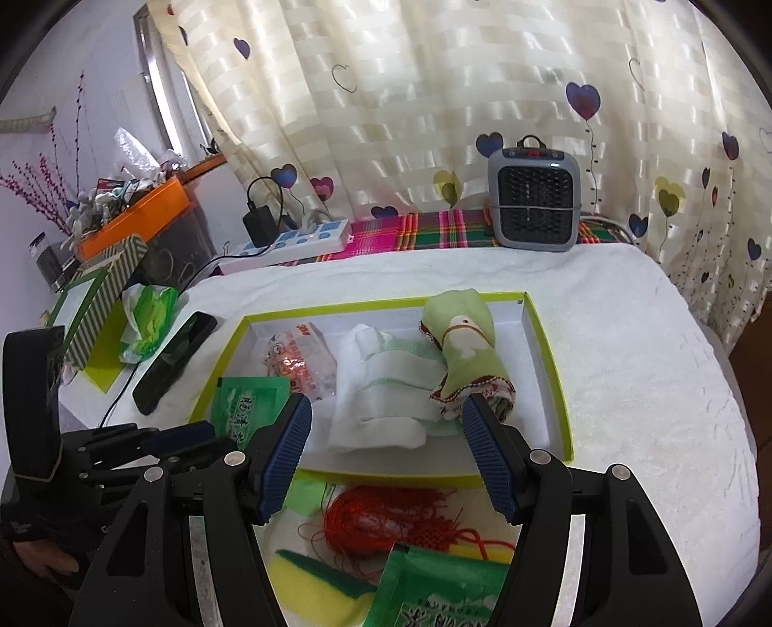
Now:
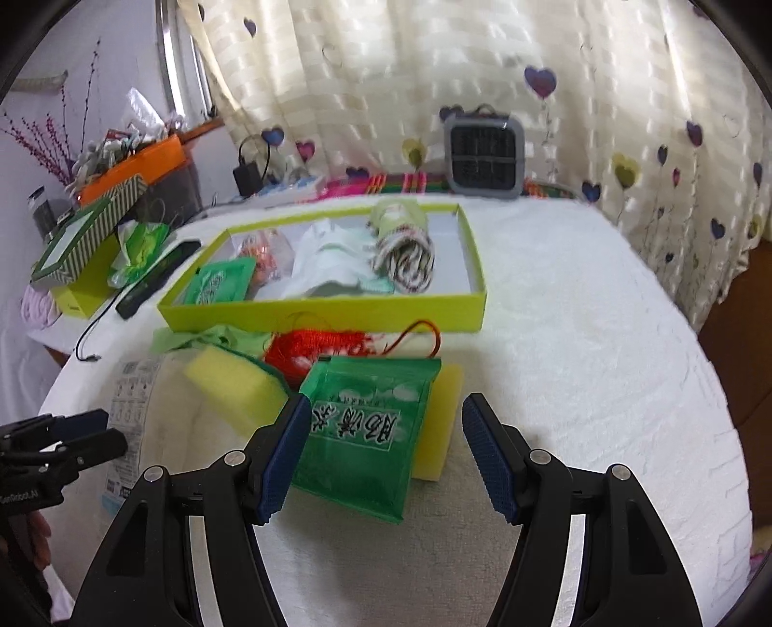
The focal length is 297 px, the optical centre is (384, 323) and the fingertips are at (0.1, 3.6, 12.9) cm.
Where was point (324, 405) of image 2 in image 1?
[413, 608]
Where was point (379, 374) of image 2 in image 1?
[468, 581]
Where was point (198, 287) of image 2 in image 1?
[224, 409]
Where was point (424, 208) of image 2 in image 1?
[485, 297]
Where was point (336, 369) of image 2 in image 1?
[417, 566]
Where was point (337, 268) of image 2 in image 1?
[396, 419]
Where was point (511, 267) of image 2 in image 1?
[583, 372]
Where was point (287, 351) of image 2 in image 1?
[348, 517]
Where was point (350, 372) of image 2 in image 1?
[435, 571]
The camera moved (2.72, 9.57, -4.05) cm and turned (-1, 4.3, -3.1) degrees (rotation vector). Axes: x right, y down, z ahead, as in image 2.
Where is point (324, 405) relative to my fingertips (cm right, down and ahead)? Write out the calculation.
In image 1: (413, 608)
Lens distortion: too large to triangulate
Depth ≈ 13.5 cm
Right of the camera ≈ -2.9 cm
Down from the camera ≈ 3.9 cm
From the fingertips = (right, down, depth) - fingertips = (-2.9, 3.9, 13.5) - (0.1, 3.6, 12.9) = (-3.0, 0.3, 0.6) cm
Is that point where the fingertips would close? maybe
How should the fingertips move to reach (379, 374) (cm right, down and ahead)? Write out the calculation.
In image 1: (468, 581)
Lens distortion: too large to triangulate
Depth ≈ 14.0 cm
Right of the camera = (x - centre x) * depth / focal length = (379 - 384) * 14.0 / 297 = -0.2 cm
Down from the camera = (y - centre y) * depth / focal length = (374 - 323) * 14.0 / 297 = 2.4 cm
From the fingertips = (right, down, depth) - fingertips = (-0.2, 2.4, 14.0) - (0.1, 3.6, 12.9) = (-0.3, -1.2, 1.1) cm
Is that point where the fingertips would close? maybe
